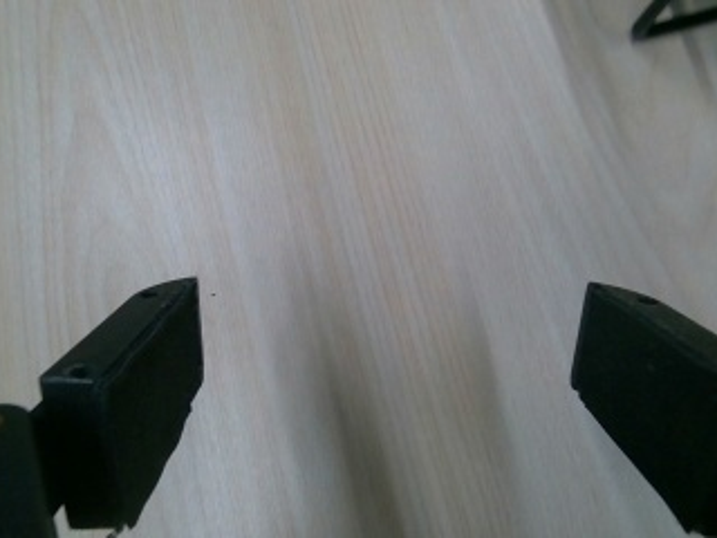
Input: Where along the depth axis is point [382, 480], counting from the camera (cm)? A rough figure will do.
Output: 13
Input: Guess how far point [151, 41] is from the lens. (Unit: cm) A rough figure will do.
Output: 15
Input: Give an estimate of the distance between point [151, 41] and point [585, 216]. (Unit: cm) A rough figure will do.
Output: 14
Input: Tell me the distance between the camera and point [382, 429]. (Unit: cm) A rough figure will do.
Output: 14
